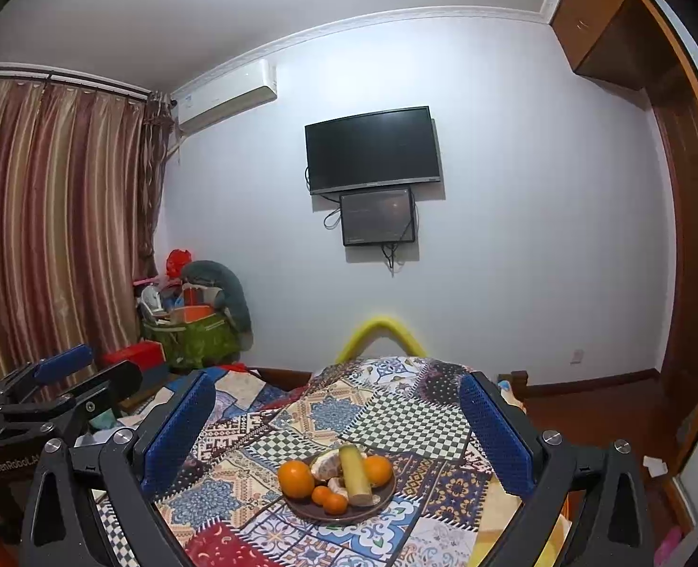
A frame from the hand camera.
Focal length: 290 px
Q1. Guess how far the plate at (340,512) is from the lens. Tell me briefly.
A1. The distance between the lens and the plate at (340,512) is 0.34 m.

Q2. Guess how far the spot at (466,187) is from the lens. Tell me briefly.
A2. The distance between the lens and the spot at (466,187) is 1.42 m.

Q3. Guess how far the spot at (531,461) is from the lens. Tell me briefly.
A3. The distance between the lens and the spot at (531,461) is 0.06 m.

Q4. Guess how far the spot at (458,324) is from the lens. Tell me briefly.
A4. The distance between the lens and the spot at (458,324) is 1.54 m.

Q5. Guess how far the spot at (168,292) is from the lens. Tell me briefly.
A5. The distance between the lens and the spot at (168,292) is 1.76 m.

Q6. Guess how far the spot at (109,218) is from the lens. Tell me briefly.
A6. The distance between the lens and the spot at (109,218) is 1.43 m.

